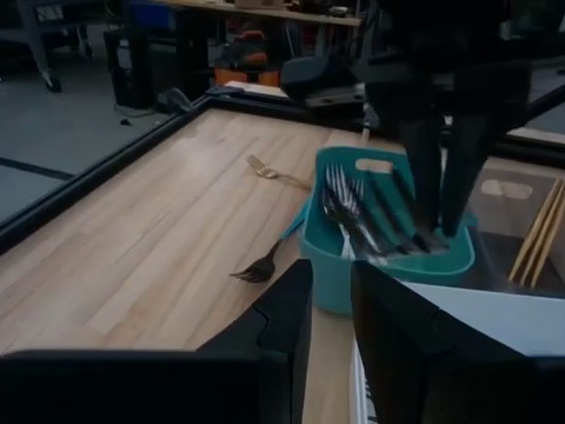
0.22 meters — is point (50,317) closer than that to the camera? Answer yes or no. No.
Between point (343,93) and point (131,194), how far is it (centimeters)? 35.7
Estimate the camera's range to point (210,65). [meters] 3.111
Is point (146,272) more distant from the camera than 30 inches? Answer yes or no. No.
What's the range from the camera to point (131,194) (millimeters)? 494
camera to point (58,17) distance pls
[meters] 3.479
